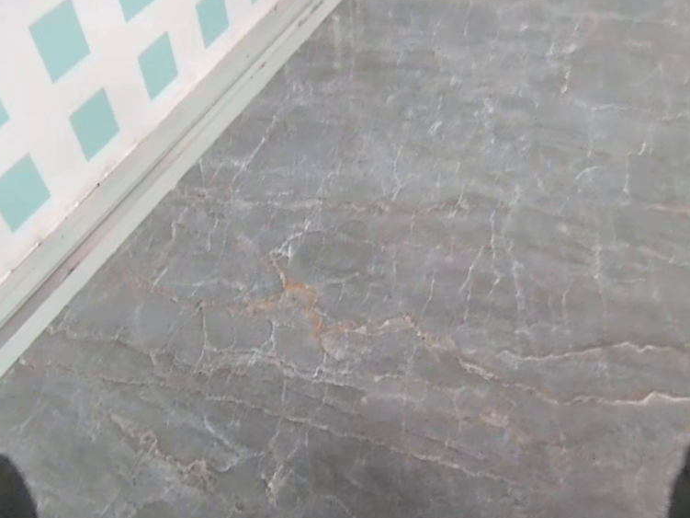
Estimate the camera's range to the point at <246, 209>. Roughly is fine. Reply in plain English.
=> The point at <246, 209> sits 37 centimeters from the camera.
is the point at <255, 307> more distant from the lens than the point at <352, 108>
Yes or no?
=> no
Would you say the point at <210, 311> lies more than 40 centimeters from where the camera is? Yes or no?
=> no
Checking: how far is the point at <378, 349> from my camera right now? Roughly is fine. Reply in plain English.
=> Relative to the camera, the point at <378, 349> sits at a depth of 28 centimeters.
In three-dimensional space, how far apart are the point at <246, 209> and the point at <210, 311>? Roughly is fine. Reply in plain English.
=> The point at <210, 311> lies at a distance from the point at <246, 209> of about 8 centimeters.
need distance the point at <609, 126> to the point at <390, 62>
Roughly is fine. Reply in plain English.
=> The point at <609, 126> and the point at <390, 62> sit about 15 centimeters from each other.
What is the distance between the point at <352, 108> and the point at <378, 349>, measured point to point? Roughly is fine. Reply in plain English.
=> The actual distance between the point at <352, 108> and the point at <378, 349> is close to 19 centimeters.
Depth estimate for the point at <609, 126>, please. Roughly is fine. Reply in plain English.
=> The distance between the lens and the point at <609, 126> is 39 centimeters.
